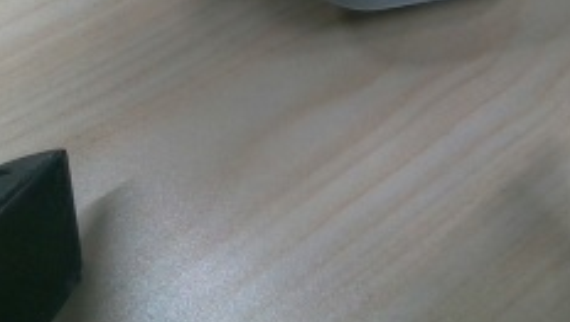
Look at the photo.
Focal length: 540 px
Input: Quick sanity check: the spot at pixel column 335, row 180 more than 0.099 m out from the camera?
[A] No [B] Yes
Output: [B]
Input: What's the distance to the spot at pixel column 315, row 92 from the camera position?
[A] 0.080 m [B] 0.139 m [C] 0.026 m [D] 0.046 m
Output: [B]
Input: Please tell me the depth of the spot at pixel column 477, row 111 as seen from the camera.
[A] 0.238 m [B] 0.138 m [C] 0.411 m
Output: [B]
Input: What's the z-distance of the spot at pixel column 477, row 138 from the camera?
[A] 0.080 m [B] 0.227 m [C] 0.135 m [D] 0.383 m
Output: [C]
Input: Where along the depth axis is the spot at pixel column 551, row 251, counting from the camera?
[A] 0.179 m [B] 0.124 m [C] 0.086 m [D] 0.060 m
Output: [B]
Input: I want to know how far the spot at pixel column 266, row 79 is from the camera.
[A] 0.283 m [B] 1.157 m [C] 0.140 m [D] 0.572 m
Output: [C]
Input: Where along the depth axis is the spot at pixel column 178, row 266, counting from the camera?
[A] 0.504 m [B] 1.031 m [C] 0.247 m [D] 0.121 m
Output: [D]
